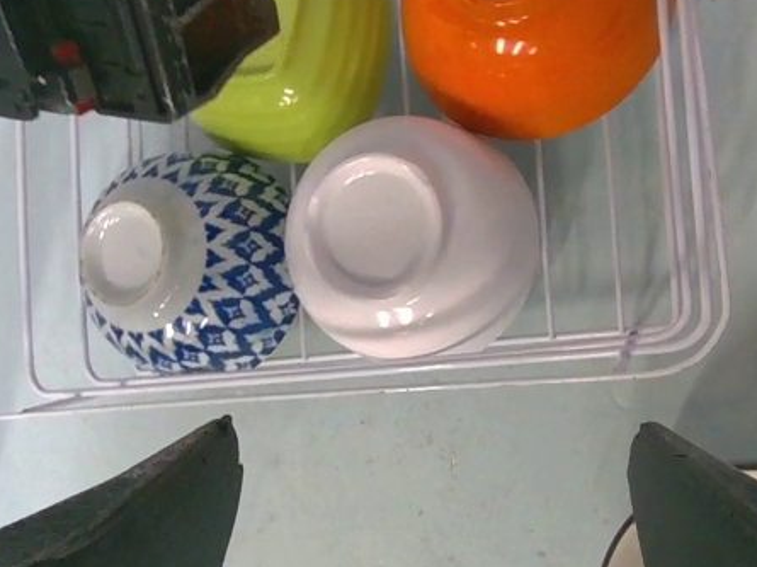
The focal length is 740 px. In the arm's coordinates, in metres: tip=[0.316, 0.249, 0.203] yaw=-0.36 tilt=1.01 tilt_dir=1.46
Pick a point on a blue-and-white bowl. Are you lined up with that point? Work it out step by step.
Blue-and-white bowl: at (191, 303)
Spot straight below the gripper: (587, 421)
Gap right in the image ~ -0.159 m
Gap up in the image ~ 0.051 m
Image right, in the arm's axes = (cos(yaw), sin(yaw)) = (cos(-0.36), sin(-0.36)) = (0.936, -0.352)
Image up, in the arm's axes = (-sin(yaw), cos(yaw)) = (0.352, 0.936)
Move = gap right * image right + gap up * image up = -0.159 * (0.936, -0.352) + 0.051 * (0.352, 0.936) = (-0.131, 0.104) m
New position = tip + move = (0.316, 0.249) + (-0.131, 0.104) = (0.185, 0.353) m
Distance to move = sqrt((-0.131)**2 + 0.104**2) = 0.167 m
Lined up (within 0.02 m)? 0.167 >= 0.02, so no
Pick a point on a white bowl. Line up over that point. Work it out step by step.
White bowl: at (410, 211)
Spot straight below the gripper: (587, 421)
Gap right in the image ~ -0.054 m
Gap up in the image ~ 0.080 m
Image right, in the arm's axes = (cos(yaw), sin(yaw)) = (cos(-0.36), sin(-0.36)) = (0.936, -0.352)
Image up, in the arm's axes = (-sin(yaw), cos(yaw)) = (0.352, 0.936)
Move = gap right * image right + gap up * image up = -0.054 * (0.936, -0.352) + 0.080 * (0.352, 0.936) = (-0.022, 0.094) m
New position = tip + move = (0.316, 0.249) + (-0.022, 0.094) = (0.294, 0.343) m
Distance to move = sqrt((-0.022)**2 + 0.094**2) = 0.097 m
Already lined up (within 0.02 m)? 0.097 >= 0.02, so no
